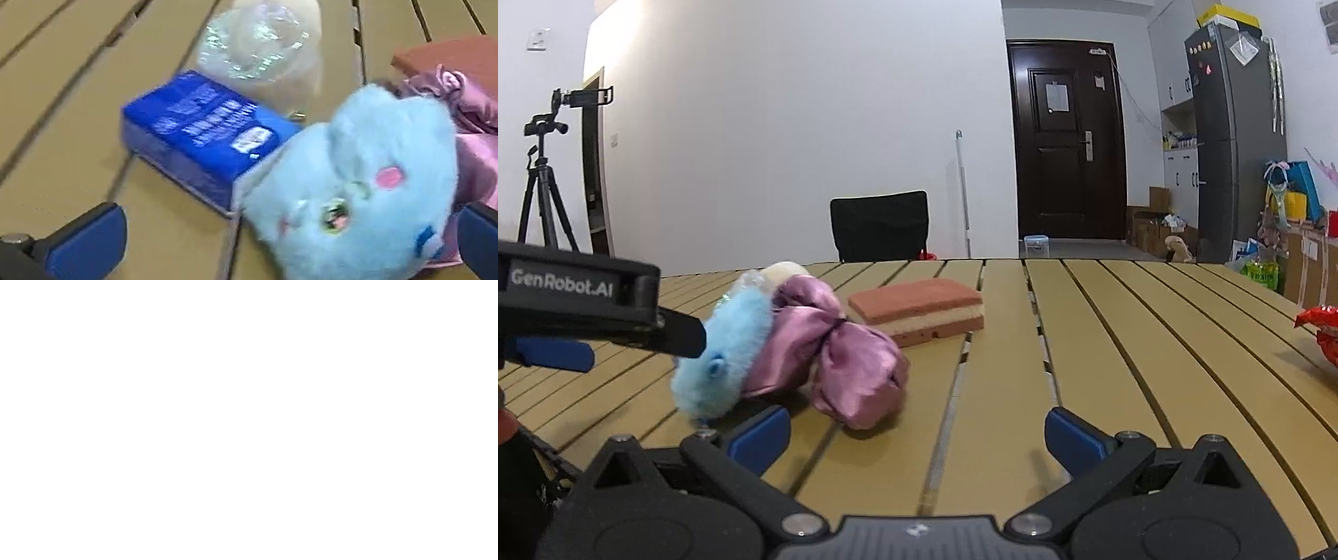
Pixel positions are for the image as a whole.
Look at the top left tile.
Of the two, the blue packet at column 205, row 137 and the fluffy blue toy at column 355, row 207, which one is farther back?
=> blue packet
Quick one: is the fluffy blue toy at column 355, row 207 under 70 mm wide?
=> nope
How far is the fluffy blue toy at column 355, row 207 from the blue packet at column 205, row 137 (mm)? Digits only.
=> 86
